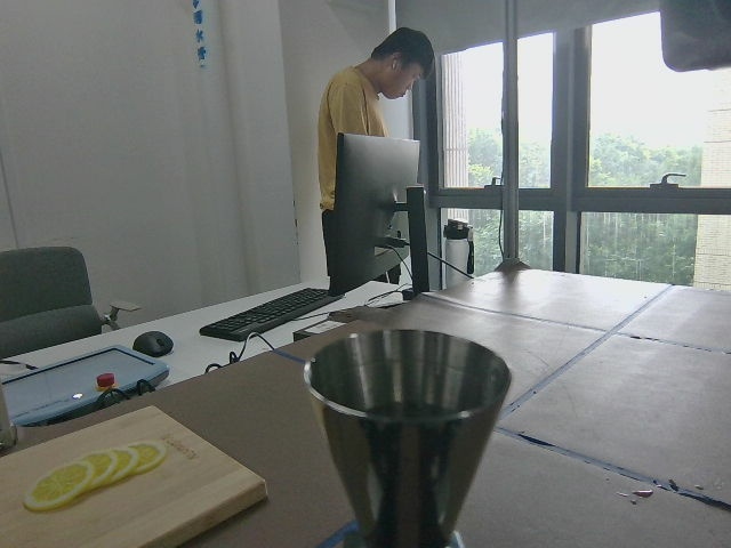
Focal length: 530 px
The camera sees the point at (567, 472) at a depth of 504 mm.
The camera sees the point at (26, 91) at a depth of 2200 mm.
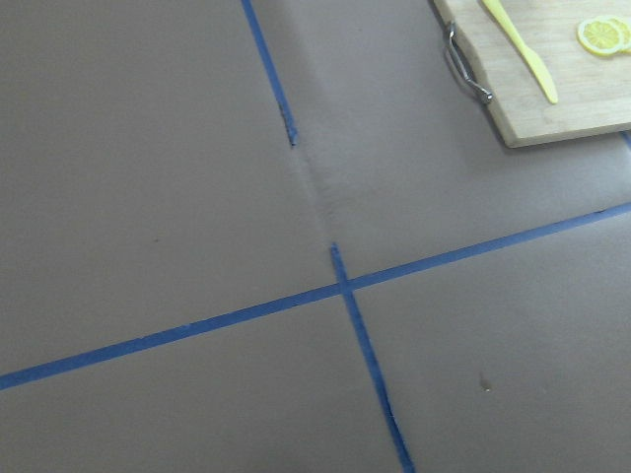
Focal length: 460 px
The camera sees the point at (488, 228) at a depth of 456 mm.
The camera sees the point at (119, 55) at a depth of 448 mm.
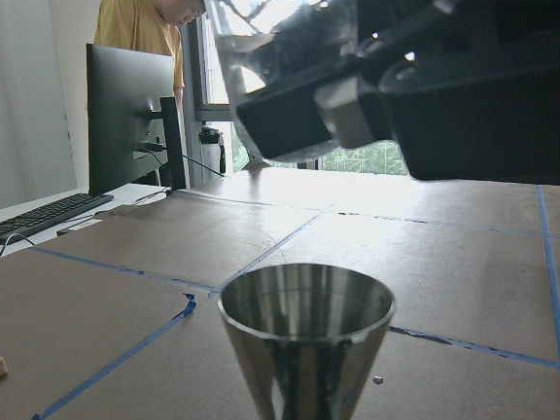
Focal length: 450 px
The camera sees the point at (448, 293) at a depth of 582 mm.
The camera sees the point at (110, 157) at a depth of 1022 mm.
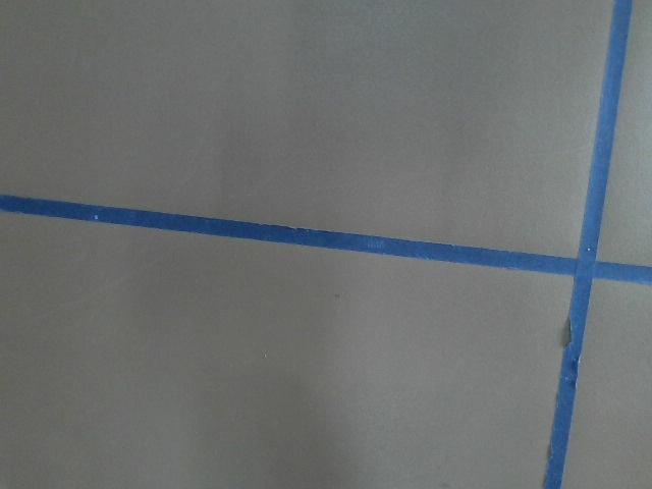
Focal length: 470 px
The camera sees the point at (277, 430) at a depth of 286 mm.
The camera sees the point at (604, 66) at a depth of 266 mm.
